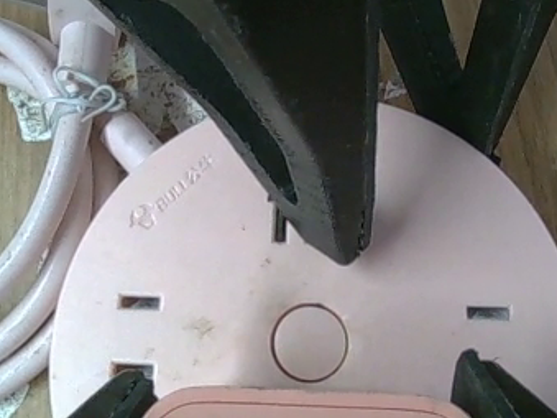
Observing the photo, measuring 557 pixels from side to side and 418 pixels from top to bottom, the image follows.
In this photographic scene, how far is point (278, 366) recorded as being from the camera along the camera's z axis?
12.0cm

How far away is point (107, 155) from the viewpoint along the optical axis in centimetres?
15.8

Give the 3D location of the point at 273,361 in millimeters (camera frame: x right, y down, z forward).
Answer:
(-1, 28, 120)

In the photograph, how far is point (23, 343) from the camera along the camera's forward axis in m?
0.158

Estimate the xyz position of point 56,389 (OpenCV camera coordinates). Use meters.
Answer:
(-0.042, 0.034, 0.124)

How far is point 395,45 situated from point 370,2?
0.061m

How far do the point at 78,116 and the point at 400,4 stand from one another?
0.077m

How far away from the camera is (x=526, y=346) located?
11.6 cm

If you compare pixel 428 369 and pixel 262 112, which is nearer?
pixel 262 112

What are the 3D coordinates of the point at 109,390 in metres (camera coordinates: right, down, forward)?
(-0.022, 0.023, 0.084)

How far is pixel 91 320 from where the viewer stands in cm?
12.7

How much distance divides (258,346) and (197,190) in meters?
0.033

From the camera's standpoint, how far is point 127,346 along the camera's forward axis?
12.5cm

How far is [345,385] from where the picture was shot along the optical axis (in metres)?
0.118

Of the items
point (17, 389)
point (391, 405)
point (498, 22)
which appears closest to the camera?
point (391, 405)

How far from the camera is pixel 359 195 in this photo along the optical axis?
10.0 cm

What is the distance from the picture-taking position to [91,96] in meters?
0.150

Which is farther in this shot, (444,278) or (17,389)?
(17,389)

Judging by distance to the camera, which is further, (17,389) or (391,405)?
(17,389)

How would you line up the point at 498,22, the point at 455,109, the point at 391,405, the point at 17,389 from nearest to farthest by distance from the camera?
the point at 391,405
the point at 498,22
the point at 455,109
the point at 17,389

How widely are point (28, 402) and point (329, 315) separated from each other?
83 millimetres

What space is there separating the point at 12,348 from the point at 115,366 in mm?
46
